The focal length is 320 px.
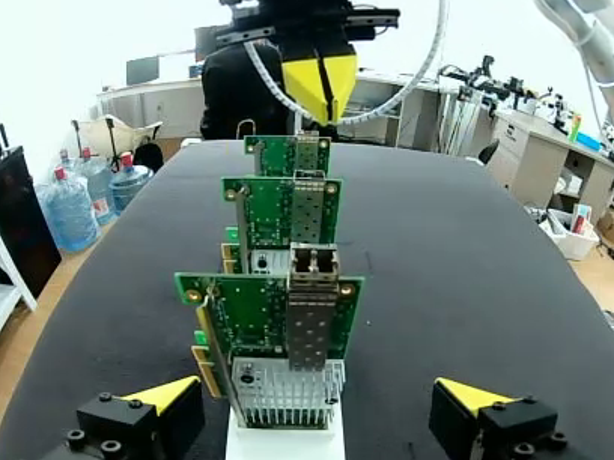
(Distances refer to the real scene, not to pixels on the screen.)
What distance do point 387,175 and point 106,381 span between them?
1.717ft

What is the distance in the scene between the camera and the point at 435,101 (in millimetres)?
2607

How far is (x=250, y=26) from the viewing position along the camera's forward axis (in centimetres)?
20.1

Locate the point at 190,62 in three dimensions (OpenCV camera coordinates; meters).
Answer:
(-1.126, -1.660, 2.631)

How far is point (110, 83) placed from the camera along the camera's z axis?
2.297 meters

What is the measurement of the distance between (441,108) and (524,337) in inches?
101.83

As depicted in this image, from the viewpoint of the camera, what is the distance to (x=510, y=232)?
1.410 ft

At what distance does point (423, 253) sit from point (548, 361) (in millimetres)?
199

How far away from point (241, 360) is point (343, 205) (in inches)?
13.74

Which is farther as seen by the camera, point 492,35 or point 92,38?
point 492,35

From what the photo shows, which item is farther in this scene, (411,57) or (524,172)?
(411,57)

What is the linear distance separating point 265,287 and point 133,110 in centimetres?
343.4

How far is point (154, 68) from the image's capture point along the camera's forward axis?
87.59 inches

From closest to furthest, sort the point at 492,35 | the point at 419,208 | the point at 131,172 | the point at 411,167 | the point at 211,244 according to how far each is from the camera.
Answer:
the point at 211,244 < the point at 419,208 < the point at 411,167 < the point at 131,172 < the point at 492,35

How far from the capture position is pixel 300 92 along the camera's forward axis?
17.9cm

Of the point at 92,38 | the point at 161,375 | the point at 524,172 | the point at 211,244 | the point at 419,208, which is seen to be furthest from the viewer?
the point at 92,38

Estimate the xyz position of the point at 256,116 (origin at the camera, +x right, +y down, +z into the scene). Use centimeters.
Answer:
(-29.2, -66.5, 174.7)

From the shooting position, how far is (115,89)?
210.0 centimetres

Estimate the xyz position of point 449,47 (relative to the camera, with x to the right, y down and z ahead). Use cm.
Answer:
(129.3, -175.8, 239.8)

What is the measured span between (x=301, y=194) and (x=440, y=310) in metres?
0.211

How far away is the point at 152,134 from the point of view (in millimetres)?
1956

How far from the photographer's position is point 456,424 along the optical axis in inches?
2.96

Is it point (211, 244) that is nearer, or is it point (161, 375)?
point (161, 375)
